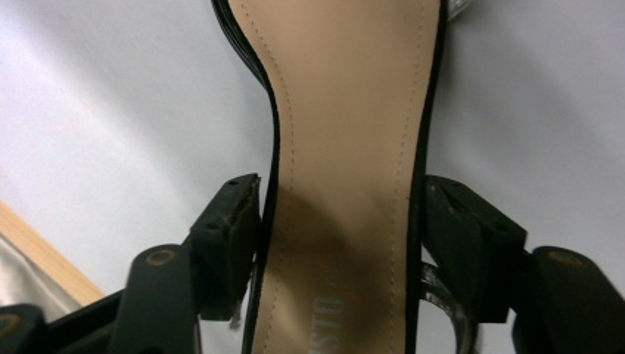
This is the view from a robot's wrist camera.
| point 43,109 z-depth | 14 centimetres |
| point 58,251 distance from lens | 15 centimetres |
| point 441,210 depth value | 8 centimetres |
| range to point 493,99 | 13 centimetres |
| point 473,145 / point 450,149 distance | 1 centimetre |
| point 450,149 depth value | 13 centimetres |
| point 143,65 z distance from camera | 13 centimetres |
